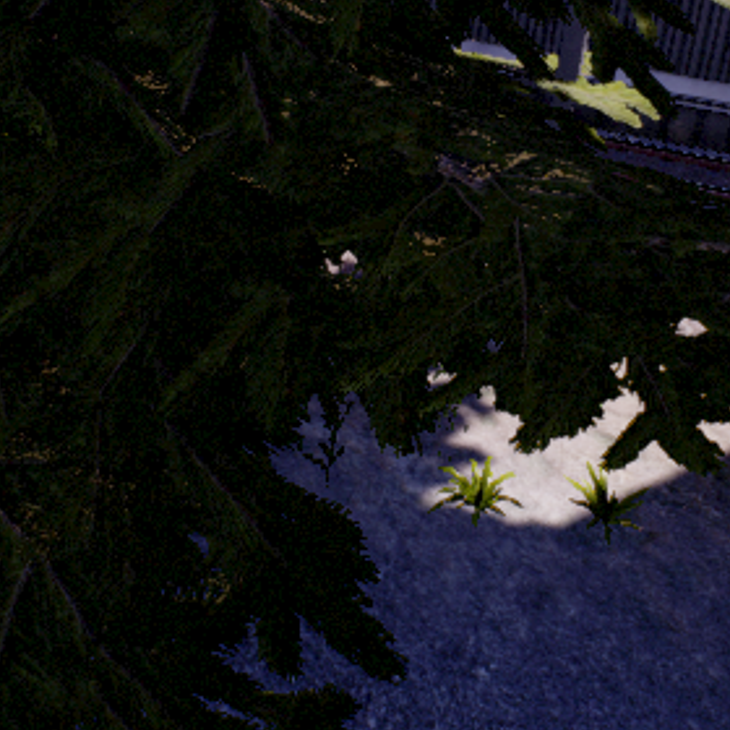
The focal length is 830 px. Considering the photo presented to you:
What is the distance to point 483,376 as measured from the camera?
1586 millimetres

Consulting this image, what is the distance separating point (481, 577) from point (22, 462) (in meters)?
3.21

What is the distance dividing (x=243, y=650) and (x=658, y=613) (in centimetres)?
216

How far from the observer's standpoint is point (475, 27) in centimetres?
1166

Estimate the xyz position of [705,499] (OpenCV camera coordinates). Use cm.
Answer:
(226, 83, 564)

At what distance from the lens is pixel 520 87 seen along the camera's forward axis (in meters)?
5.49

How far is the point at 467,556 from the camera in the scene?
5008 millimetres

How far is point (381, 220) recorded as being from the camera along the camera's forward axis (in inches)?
86.4

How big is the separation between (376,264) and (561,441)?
4.34 meters

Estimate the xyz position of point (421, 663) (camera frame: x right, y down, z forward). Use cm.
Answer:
(29, 135, 436)

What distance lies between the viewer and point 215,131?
2647 millimetres

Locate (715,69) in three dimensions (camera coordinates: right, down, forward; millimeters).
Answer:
(4897, -4100, 10665)

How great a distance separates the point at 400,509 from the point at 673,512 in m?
1.77

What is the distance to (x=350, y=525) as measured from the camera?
2.72 meters

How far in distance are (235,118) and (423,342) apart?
1339mm

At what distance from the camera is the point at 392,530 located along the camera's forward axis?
5145mm

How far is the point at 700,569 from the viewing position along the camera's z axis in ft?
16.6
